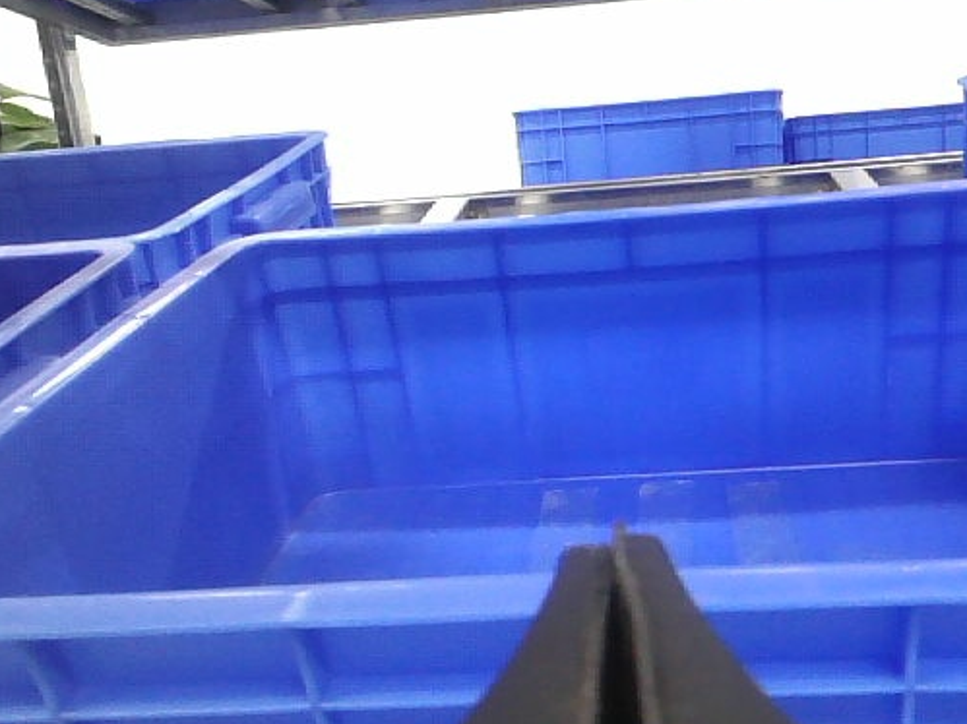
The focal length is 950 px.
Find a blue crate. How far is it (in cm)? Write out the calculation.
Location: (731, 130)
Edges: (520, 148), (782, 127)
Size in the image = sqrt((782 - 520)^2 + (148 - 127)^2) = 263 px
Real size: about 42.5 cm
Depth = focal length * real size / size in the image = 950 * 42.5 / 263 = 153.5 cm
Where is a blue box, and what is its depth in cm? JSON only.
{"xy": [171, 198], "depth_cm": 84.8}
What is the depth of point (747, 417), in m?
0.539
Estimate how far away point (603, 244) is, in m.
0.502
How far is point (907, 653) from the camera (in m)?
0.213
